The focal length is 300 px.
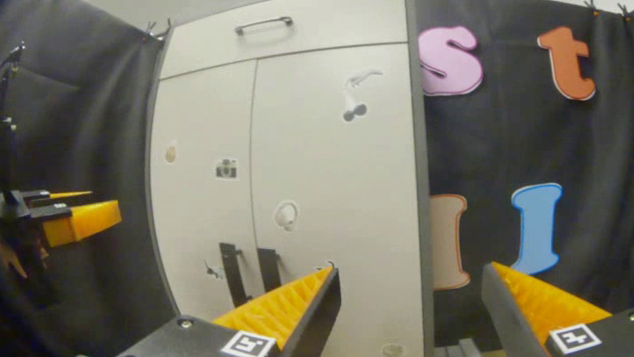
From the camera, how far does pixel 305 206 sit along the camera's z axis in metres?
0.452

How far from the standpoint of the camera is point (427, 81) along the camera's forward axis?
0.689 metres

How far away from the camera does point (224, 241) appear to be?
0.509 m

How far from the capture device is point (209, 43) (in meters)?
0.514

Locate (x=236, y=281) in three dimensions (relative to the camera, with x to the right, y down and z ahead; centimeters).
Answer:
(-15.5, 20.5, 48.0)

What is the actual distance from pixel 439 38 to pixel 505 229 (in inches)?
25.82

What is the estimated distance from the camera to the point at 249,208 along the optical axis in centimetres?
48.3

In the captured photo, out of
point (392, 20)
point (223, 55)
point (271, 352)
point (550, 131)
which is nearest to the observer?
point (271, 352)

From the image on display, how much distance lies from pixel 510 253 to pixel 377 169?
1.910 feet

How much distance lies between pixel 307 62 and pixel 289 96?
7.1 centimetres

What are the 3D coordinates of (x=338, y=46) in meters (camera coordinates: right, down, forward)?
(0.023, -0.244, 0.431)

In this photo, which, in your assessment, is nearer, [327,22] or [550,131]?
[327,22]

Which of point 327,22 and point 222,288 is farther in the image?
point 222,288

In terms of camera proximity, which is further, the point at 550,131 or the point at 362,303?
the point at 550,131

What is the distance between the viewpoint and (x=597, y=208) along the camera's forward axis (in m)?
0.543

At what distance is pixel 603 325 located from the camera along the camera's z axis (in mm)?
47

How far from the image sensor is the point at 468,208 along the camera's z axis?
0.689 meters

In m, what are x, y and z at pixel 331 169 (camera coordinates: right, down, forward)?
(0.022, -0.015, 0.437)

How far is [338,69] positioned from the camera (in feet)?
1.406

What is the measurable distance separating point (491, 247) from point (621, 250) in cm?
50.8

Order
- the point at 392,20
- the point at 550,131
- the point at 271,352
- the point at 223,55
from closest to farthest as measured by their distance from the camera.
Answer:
the point at 271,352, the point at 392,20, the point at 223,55, the point at 550,131

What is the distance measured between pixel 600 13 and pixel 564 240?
905mm

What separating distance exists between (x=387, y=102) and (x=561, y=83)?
61.1cm
